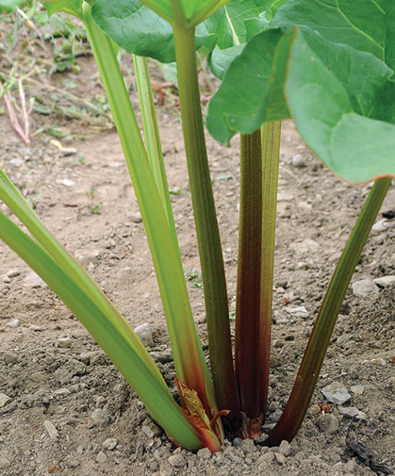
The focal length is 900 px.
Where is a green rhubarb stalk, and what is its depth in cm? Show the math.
Position in the image: (154, 223)
Edges: (86, 3), (207, 407)
Span in pixels = sqrt((207 - 86)^2 + (407 - 3)^2) = 422 px
Actual span: about 29.2 cm
Distance = focal length * actual span / span in pixels = 900 * 29.2 / 422 = 62.3 cm
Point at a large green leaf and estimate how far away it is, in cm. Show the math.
Position in the image: (252, 88)
Edges: (221, 141), (289, 30)
Span in pixels = sqrt((289 - 221)^2 + (141 - 30)^2) = 130 px
Actual span: about 7.8 cm
Distance = focal length * actual span / span in pixels = 900 * 7.8 / 130 = 54.0 cm
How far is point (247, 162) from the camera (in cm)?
63.6
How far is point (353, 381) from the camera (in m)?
0.737
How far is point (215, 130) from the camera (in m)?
0.540
